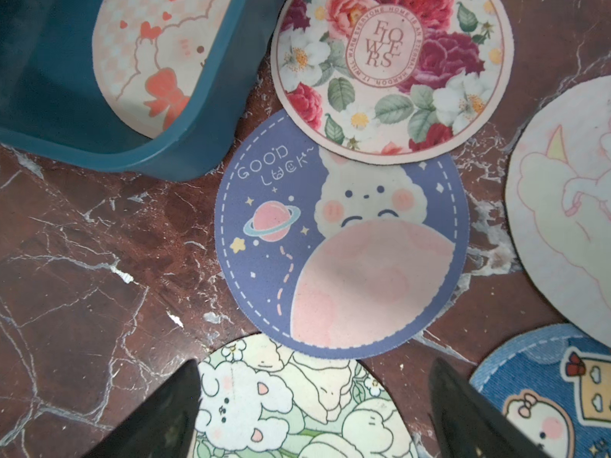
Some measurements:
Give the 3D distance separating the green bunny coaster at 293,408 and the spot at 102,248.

about 0.179 meters

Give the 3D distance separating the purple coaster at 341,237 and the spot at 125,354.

about 0.174 meters

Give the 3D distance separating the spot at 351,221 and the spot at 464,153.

about 0.093 meters

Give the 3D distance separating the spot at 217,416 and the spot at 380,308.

about 0.129 meters

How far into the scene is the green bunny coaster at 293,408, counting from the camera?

about 0.172 meters

